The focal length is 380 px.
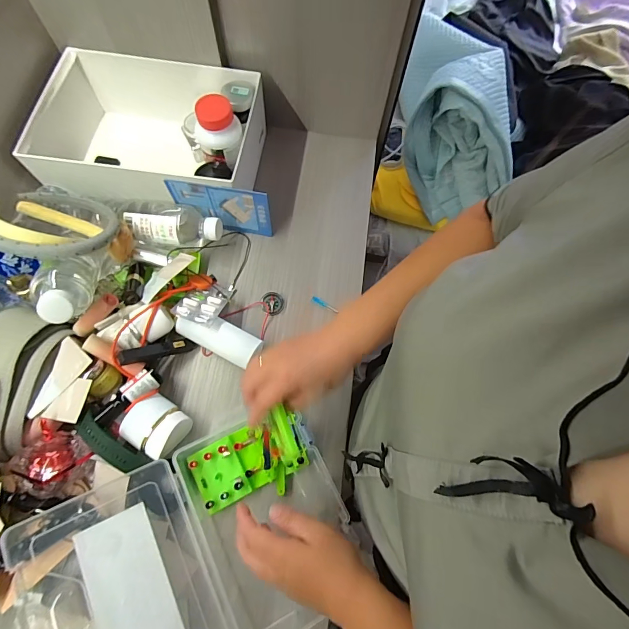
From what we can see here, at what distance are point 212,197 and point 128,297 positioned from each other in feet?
0.580

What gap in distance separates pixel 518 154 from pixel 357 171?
49.1cm

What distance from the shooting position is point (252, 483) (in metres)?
0.458

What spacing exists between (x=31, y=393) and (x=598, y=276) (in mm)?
540

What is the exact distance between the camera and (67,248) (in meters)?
0.425

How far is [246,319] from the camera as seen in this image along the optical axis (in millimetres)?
544

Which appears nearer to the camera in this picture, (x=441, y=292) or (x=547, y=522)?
(x=547, y=522)

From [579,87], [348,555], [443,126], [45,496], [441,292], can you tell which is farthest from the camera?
[579,87]

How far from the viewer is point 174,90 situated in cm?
61.4

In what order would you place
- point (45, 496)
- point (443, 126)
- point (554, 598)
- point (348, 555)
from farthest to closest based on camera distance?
point (443, 126)
point (45, 496)
point (348, 555)
point (554, 598)

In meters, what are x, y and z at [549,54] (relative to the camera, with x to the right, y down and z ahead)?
(0.629, -0.698, 1.014)

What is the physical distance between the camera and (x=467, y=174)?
83.0cm

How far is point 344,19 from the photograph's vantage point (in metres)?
0.569

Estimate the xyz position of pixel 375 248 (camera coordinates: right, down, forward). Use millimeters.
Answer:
(147, -160, 908)

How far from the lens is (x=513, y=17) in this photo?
106.2cm

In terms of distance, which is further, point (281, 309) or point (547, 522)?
point (281, 309)

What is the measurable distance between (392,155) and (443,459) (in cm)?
79.1

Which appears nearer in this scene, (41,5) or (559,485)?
(559,485)

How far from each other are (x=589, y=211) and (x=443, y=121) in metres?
0.686

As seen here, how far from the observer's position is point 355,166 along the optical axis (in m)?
0.682

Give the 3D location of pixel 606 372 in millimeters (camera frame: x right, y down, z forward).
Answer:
(131, 26, 170)

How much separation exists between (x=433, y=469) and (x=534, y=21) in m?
1.359

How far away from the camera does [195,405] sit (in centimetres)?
51.2
